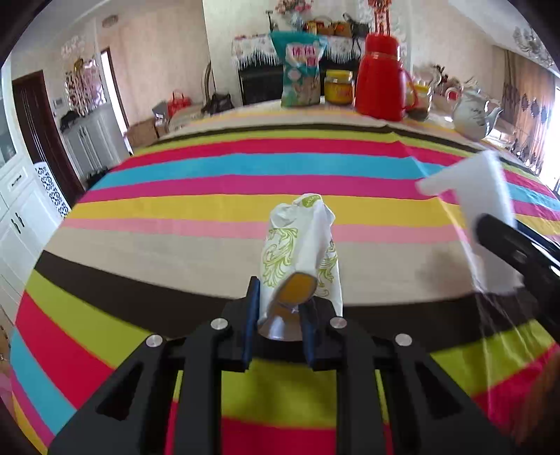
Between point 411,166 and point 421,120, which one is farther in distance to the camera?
point 421,120

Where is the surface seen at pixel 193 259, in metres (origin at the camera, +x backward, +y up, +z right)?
(-0.183, -0.027, -0.077)

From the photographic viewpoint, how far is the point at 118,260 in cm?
18.7

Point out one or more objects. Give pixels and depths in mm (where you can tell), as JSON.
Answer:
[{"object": "striped tablecloth", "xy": [210, 210], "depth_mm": 231}, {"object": "foam sheet", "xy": [480, 210]}, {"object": "crumpled white paper cup", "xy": [301, 248], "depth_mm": 104}]

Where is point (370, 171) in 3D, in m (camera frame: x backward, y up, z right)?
(-0.264, 0.079, 0.122)

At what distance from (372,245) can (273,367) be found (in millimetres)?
128

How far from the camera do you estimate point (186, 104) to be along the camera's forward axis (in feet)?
9.39

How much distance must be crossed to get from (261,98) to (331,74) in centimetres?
157.9

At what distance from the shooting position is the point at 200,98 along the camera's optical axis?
2976mm

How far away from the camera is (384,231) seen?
7.41 inches

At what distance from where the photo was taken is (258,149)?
33.6 centimetres

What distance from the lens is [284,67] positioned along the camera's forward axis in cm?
45.7

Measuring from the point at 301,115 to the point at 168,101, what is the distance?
3615 mm

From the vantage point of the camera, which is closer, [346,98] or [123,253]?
[123,253]

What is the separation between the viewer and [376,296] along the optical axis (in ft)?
0.47

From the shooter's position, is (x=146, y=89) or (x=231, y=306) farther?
(x=146, y=89)

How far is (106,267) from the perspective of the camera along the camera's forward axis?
18.1 cm
